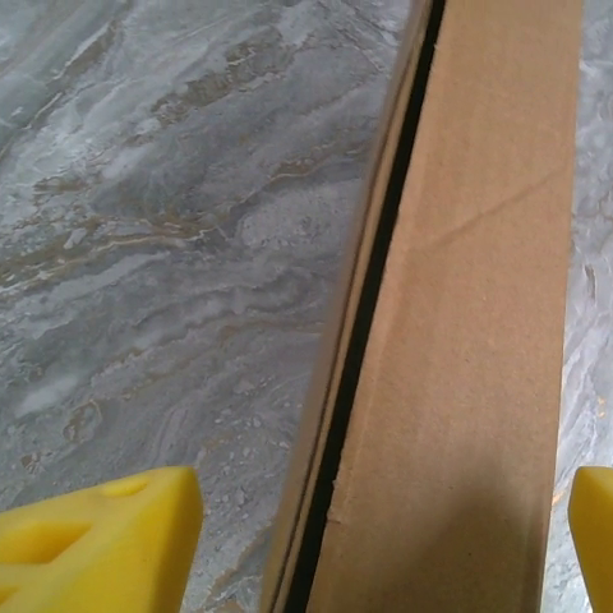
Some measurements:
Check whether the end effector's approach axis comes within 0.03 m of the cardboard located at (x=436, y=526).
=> Yes.
